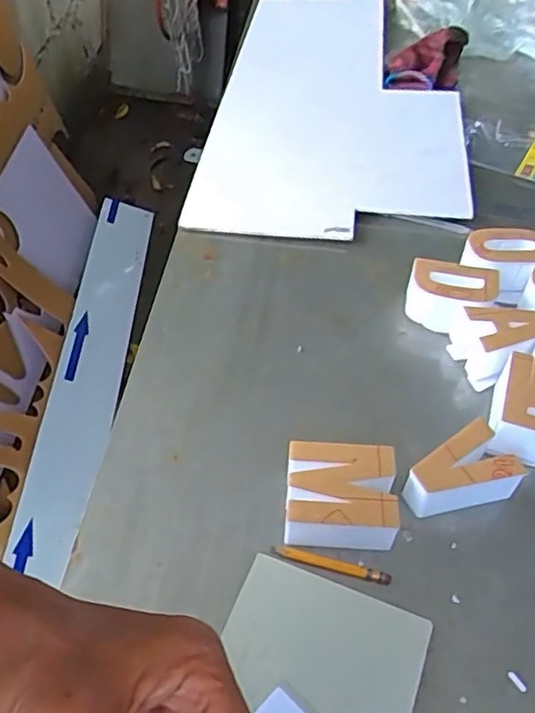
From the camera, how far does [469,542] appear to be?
508 millimetres

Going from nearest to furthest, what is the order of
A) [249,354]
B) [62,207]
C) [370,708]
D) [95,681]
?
[95,681]
[370,708]
[249,354]
[62,207]

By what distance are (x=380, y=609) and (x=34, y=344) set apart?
4.050ft

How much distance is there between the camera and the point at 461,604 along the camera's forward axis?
18.60 inches

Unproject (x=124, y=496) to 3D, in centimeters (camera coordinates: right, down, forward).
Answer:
(-12.1, 11.9, 53.5)

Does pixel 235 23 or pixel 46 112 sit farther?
pixel 235 23

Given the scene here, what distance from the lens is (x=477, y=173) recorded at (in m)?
0.854

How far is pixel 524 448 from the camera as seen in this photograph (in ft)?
1.771

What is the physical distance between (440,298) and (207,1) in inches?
81.55

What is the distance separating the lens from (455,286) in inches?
25.20

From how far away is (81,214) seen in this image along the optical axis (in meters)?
1.776

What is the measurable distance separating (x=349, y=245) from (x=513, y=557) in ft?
1.255

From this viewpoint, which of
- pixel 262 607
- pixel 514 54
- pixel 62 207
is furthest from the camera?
pixel 62 207

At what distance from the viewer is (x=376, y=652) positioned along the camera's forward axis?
0.443m

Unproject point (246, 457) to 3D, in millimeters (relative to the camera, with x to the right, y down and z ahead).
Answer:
(-18, 88, 552)

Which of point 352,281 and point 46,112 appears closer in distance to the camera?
point 352,281

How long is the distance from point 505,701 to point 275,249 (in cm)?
48.9

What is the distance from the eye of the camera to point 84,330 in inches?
64.21

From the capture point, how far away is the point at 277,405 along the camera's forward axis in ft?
1.952

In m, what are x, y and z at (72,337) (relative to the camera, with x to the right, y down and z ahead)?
(-0.490, -0.048, 1.600)

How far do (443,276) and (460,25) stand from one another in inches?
24.89

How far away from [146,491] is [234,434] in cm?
9.3

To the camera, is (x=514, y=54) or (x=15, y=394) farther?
(x=15, y=394)
